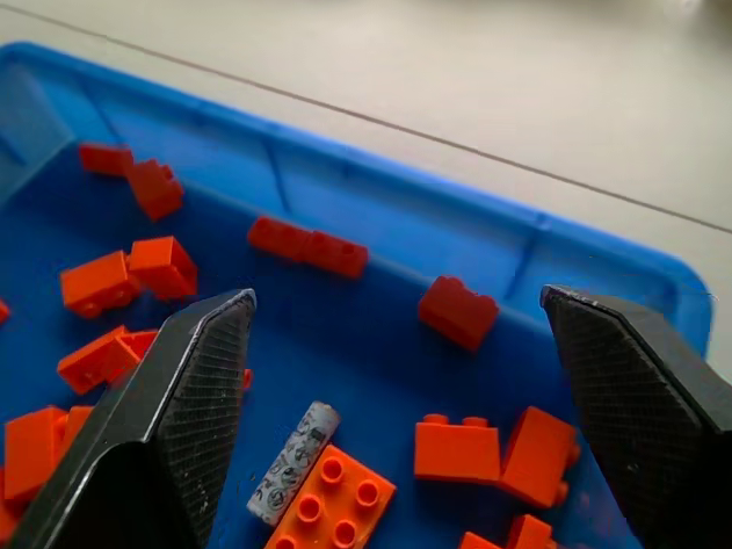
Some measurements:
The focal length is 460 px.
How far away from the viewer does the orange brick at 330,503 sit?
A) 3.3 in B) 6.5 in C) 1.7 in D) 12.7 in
B) 6.5 in
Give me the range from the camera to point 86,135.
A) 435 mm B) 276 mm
B) 276 mm
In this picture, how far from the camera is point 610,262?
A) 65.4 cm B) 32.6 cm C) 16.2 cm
C) 16.2 cm
